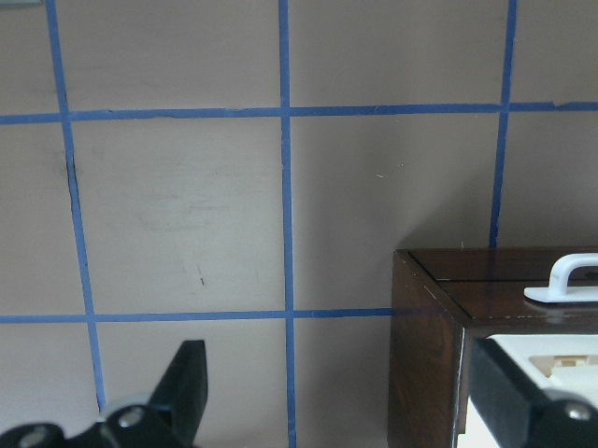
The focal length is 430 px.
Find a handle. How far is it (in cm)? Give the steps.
Pixel: (557, 293)
Endpoints: (561, 258), (561, 301)
Apparent span = 301 - 258 = 43 px
Physical span ≈ 3.9 cm
Depth = focal length · physical span / apparent span = 430 · 3.9 / 43 = 39.0 cm
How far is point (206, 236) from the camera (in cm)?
49.9
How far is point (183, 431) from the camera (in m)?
0.12
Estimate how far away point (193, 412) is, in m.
0.13
